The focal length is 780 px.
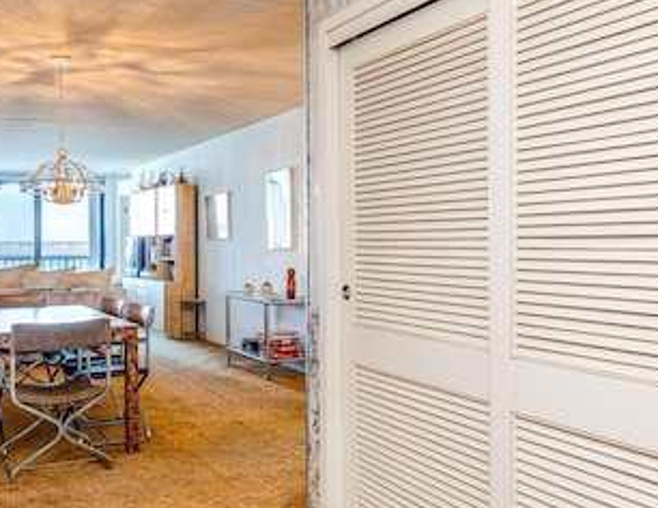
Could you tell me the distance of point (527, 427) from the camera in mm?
2016

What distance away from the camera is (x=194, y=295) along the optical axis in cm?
933

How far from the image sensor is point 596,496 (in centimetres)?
181

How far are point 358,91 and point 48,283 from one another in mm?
5757

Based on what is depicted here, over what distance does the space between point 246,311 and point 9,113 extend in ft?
9.56

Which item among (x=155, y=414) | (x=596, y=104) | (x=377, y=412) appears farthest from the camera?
(x=155, y=414)

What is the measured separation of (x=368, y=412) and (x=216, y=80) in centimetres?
353

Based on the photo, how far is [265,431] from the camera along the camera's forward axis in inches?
184

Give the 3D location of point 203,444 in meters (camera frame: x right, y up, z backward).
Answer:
(-0.72, -1.09, -4.34)

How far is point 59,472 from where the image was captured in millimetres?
3761

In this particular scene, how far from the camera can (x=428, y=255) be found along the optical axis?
8.12 feet

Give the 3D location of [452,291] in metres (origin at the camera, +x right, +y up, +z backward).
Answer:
(0.37, -0.12, -2.37)

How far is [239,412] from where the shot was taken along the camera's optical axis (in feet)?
17.1

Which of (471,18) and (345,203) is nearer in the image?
(471,18)

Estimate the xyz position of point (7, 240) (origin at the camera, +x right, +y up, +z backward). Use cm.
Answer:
(-529, 22, -1249)

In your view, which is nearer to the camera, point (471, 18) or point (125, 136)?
point (471, 18)

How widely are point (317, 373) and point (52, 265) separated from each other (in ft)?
35.5

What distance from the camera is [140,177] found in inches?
442

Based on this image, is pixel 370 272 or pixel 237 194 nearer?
pixel 370 272

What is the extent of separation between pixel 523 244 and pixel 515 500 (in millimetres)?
670

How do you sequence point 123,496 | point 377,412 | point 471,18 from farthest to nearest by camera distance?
point 123,496 > point 377,412 > point 471,18

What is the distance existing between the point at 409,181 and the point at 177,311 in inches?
277

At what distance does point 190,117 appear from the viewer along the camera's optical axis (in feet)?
23.4
